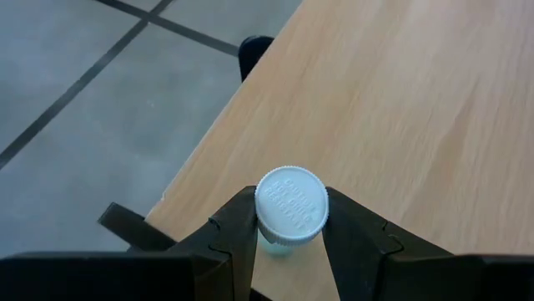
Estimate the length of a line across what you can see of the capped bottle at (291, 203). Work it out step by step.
True span ~ 2.6 cm
Endpoints: (288, 166), (296, 246)
Span in the image = sqrt((296 - 288)**2 + (246 - 166)**2) = 80 px
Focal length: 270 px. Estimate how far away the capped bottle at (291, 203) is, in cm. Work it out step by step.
Distance from the camera = focal length * true span / span in the image = 270 * 2.6 / 80 = 8.8 cm
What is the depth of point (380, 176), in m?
0.150
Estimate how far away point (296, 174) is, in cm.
9.5
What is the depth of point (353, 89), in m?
0.175
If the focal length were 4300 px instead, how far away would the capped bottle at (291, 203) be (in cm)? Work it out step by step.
Distance from the camera = focal length * true span / span in the image = 4300 * 2.6 / 80 = 139.8 cm
